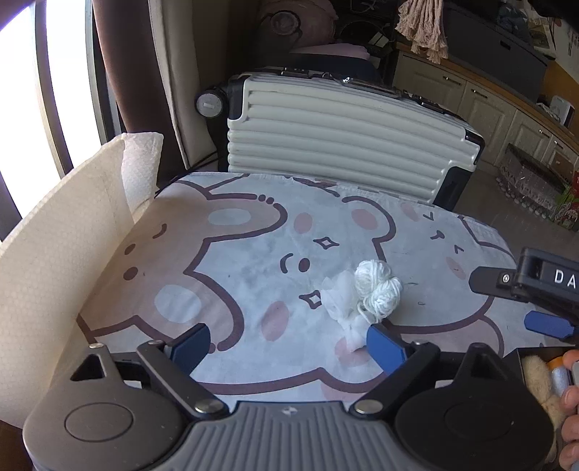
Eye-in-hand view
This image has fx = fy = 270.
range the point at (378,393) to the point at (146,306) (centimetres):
30.5
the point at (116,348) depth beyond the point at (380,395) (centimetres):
19.1
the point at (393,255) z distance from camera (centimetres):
38.4
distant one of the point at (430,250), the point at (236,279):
point at (430,250)
